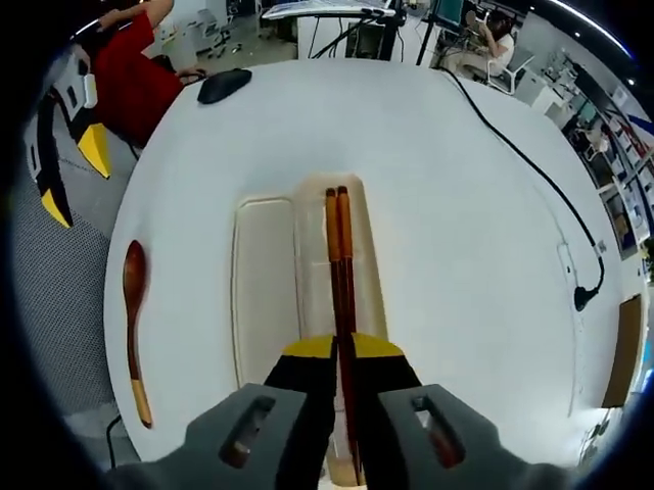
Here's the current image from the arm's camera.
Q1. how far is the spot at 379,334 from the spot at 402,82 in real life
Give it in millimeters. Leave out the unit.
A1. 385

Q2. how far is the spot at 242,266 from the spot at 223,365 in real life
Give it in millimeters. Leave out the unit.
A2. 79

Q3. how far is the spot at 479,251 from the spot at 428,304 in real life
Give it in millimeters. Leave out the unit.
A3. 77

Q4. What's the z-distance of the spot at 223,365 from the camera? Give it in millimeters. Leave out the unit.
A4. 122

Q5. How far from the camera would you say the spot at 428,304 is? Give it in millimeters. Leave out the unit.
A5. 150

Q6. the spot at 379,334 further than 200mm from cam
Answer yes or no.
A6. no

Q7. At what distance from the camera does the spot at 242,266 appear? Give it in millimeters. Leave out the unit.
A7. 152

